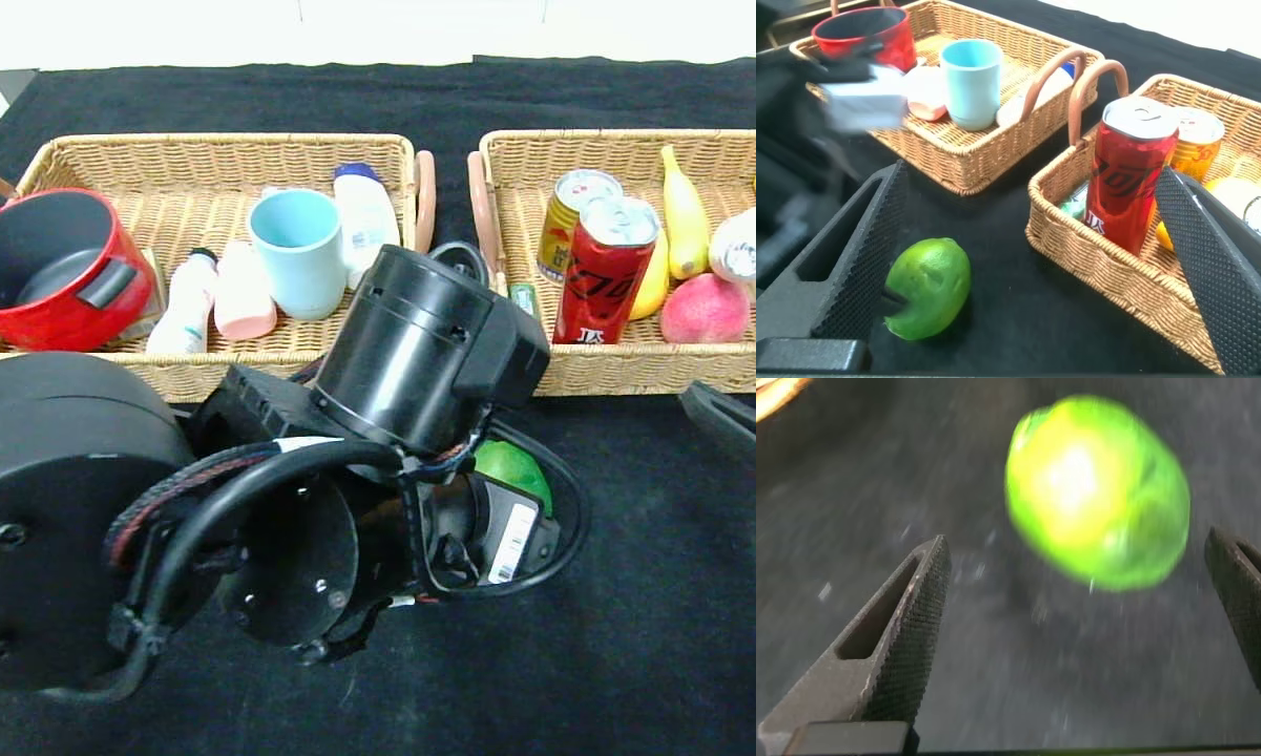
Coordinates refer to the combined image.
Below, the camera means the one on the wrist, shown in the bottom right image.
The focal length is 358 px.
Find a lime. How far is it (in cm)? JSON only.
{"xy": [1097, 491], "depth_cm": 11.8}
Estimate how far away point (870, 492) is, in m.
0.162
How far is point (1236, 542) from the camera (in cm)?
10.7
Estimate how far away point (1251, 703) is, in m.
0.210
